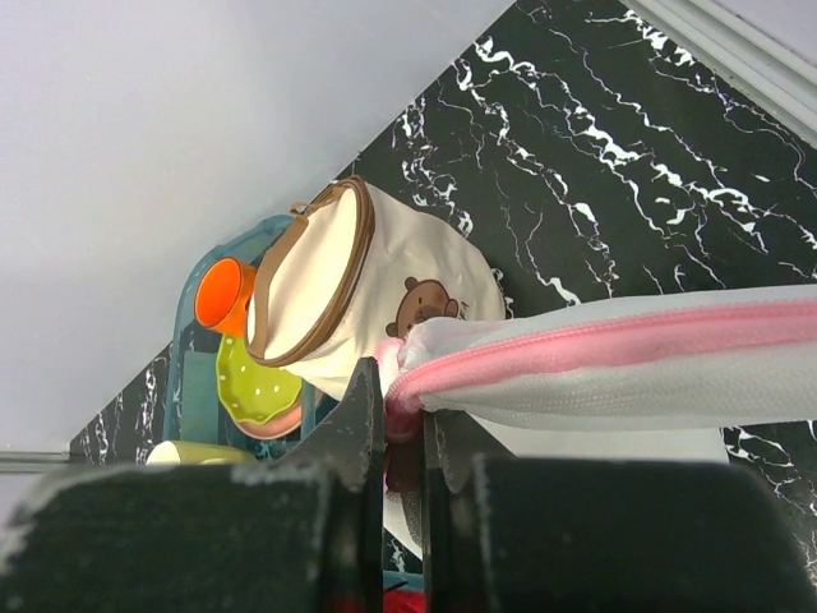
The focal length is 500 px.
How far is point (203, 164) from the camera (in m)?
0.592
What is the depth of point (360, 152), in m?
0.661
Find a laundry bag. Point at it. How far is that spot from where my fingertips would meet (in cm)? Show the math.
Where the fingertips would meet: at (407, 377), depth ~ 14.9 cm
Laundry bag: at (364, 267), depth ~ 35.6 cm
Ahead = object depth - fingertip depth = 35.6 - 14.9 = 20.7 cm
Right of the fingertips ~ -3.3 cm
Down from the fingertips ~ -5.1 cm
Straight-line distance = sqrt(ahead**2 + right**2 + down**2) = sqrt(20.7**2 + (-3.3)**2 + (-5.1)**2) = 21.6 cm
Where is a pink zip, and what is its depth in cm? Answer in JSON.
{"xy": [626, 341], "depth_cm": 10.2}
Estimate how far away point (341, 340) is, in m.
0.362
